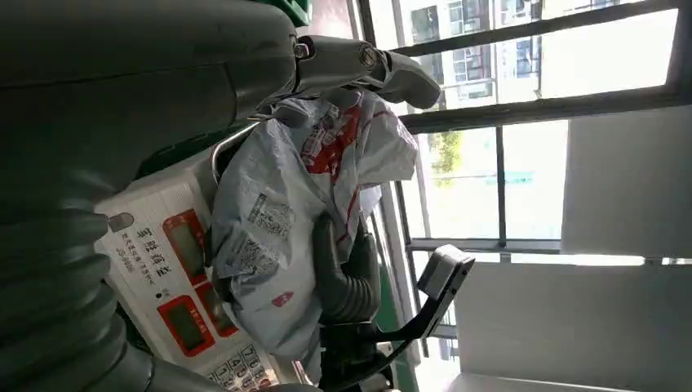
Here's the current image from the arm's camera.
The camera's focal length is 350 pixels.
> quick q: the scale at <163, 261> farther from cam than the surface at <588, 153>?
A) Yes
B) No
B) No
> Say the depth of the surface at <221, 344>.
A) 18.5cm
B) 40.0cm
B) 40.0cm
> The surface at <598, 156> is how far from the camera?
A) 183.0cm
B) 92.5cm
A) 183.0cm
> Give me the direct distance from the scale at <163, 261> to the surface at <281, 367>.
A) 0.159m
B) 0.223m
B) 0.223m
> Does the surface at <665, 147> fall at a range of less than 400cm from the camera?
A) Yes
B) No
A) Yes
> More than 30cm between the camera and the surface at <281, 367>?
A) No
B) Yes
B) Yes
